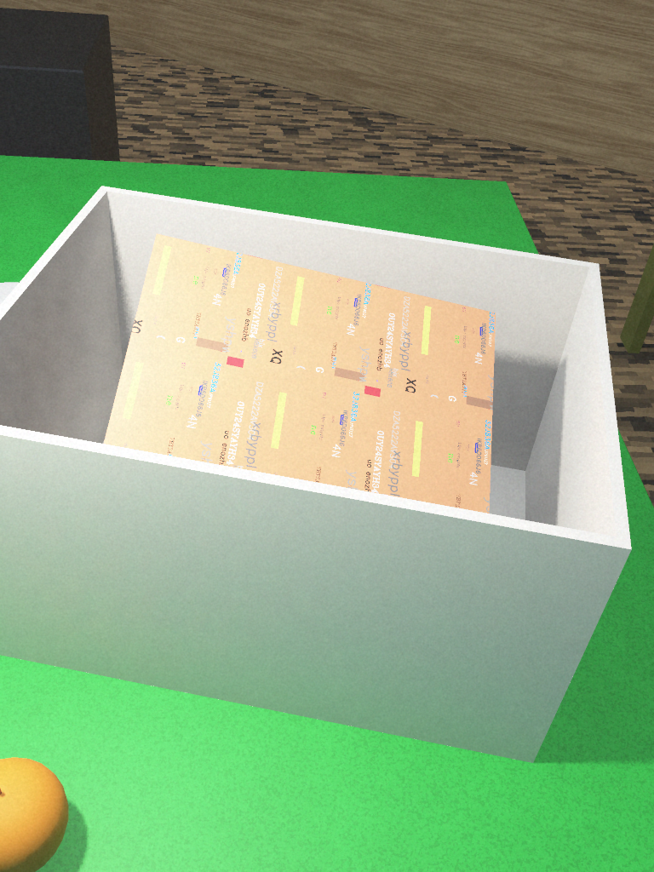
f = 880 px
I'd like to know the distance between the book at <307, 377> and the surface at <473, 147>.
around 289.4cm
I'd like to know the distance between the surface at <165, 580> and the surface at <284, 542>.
around 9.1cm
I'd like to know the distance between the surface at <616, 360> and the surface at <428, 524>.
around 194.3cm
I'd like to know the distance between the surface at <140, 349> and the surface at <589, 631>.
around 31.6cm
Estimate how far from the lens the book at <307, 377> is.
around 56.7cm
